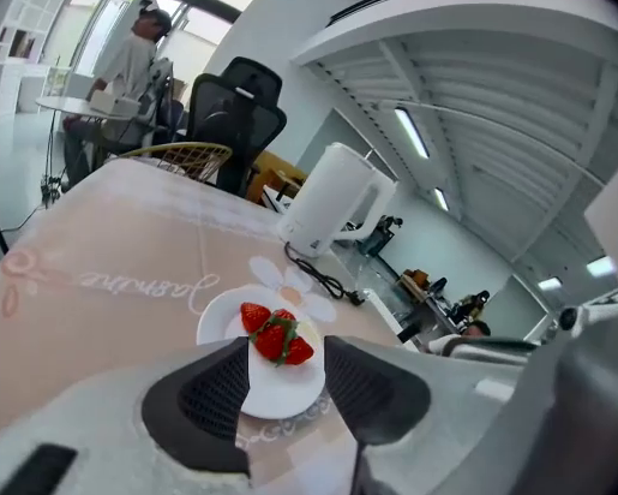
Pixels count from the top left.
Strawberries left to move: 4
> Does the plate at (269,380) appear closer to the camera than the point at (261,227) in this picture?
Yes
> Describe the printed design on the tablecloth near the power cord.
A white daisy-like flower is printed on the tablecloth there.
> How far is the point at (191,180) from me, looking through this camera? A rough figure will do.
0.39 meters
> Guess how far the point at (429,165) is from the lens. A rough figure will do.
3.68 meters
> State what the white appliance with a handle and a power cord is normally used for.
Boiling water
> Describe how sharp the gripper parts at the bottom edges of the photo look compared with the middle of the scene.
Blurrier than the middle
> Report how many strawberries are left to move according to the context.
There are 4 strawberries left to move.
